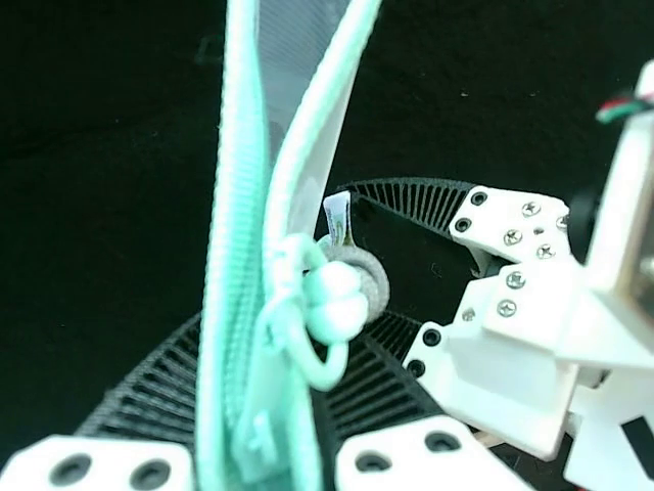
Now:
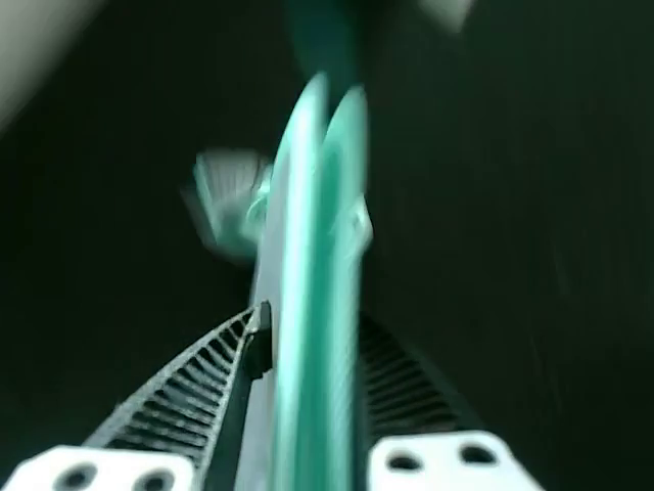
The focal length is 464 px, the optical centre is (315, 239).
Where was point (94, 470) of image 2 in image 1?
on the gripper
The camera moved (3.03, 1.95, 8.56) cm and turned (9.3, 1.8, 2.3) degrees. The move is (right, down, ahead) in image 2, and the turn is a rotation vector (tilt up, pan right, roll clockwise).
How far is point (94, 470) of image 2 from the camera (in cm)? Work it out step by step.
In image 1: it moves with the camera, so can't triangulate
Depth ≈ 7.2 cm
